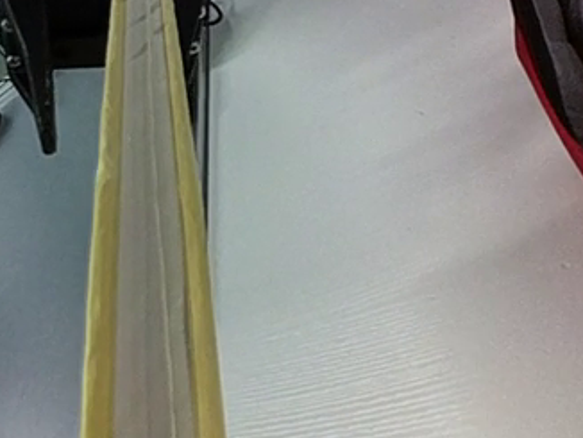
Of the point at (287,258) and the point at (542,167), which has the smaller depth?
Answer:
The point at (542,167) is closer to the camera.
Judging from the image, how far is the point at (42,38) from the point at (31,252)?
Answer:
Close to 0.515 m.
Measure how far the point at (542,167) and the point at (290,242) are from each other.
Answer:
Just about 0.203 m.
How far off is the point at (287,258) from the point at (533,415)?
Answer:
~0.229 m
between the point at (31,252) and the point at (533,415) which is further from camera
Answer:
The point at (31,252) is the more distant one.
